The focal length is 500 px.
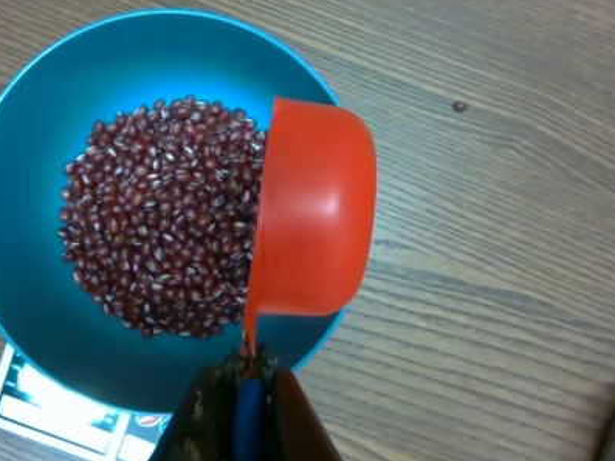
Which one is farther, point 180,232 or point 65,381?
point 180,232

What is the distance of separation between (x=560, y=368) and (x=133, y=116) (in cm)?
29.4

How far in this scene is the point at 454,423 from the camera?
319 mm

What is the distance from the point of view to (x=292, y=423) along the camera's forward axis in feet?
0.232

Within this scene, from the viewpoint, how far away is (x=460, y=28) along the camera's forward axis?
323 millimetres

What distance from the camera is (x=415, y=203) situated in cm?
31.8

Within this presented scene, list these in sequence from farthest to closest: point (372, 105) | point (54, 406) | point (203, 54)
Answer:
point (372, 105) > point (54, 406) > point (203, 54)

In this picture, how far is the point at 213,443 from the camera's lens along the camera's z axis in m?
0.065

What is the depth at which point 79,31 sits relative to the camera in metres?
0.194

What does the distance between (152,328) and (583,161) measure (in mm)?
280

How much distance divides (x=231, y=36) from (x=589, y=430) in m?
0.314

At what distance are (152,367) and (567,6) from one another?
0.332 metres

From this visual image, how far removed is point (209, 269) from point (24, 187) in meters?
0.096

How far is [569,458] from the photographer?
327 millimetres

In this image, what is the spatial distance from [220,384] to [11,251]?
0.178 m

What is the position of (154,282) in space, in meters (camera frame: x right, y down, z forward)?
(-0.077, 0.026, 0.246)

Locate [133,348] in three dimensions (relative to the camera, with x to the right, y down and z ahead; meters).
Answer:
(-0.085, 0.058, 0.242)

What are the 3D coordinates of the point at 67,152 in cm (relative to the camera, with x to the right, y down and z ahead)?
(-12.2, -4.0, 24.3)

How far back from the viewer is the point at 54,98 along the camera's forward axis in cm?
21.7

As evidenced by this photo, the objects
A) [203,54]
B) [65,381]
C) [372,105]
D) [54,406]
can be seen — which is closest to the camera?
[65,381]

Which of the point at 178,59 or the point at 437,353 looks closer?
the point at 178,59

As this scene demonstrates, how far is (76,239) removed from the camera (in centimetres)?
24.5

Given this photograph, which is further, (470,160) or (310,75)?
(470,160)
